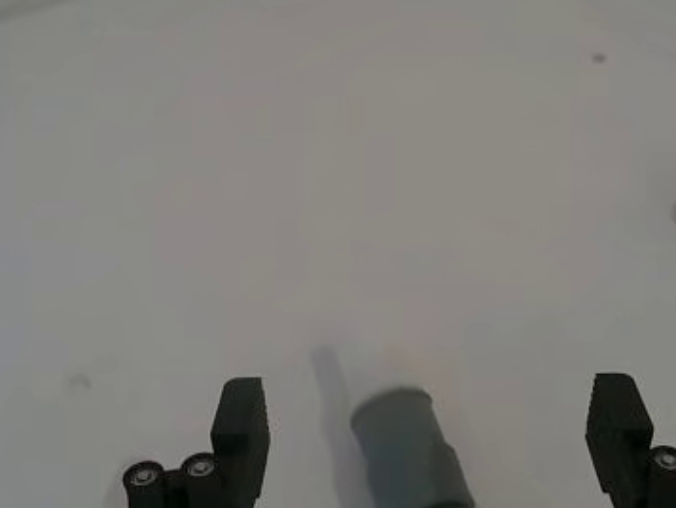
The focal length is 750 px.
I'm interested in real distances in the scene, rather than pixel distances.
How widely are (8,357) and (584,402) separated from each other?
170mm

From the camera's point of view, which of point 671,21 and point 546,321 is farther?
point 671,21

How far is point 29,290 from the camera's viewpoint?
9.37 inches

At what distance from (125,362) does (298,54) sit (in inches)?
5.78

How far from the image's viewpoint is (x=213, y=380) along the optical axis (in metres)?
0.218

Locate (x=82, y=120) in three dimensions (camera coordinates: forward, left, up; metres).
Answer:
(0.287, 0.093, 0.048)

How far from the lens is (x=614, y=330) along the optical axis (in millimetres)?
228

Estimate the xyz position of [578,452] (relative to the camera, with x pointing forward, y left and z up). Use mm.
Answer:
(203, -68, -56)

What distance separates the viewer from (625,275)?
24.0 centimetres

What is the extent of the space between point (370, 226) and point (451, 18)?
0.388 feet

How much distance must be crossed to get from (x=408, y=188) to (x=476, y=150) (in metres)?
0.032

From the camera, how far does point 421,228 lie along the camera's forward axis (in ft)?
0.825

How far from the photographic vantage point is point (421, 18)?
1.047 ft

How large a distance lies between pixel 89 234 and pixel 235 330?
6.2 centimetres

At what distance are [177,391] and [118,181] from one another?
0.086 metres

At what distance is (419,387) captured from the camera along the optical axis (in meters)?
0.216

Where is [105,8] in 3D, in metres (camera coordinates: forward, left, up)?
(0.333, 0.098, 0.103)

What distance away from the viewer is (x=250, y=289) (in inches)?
9.33

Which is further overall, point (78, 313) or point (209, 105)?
point (209, 105)

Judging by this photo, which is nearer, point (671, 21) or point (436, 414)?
point (436, 414)

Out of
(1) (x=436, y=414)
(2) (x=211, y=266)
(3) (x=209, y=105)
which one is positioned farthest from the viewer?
(3) (x=209, y=105)

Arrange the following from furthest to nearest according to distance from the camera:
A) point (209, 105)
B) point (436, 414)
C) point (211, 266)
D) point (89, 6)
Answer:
point (89, 6) → point (209, 105) → point (211, 266) → point (436, 414)

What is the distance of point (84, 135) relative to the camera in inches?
11.09
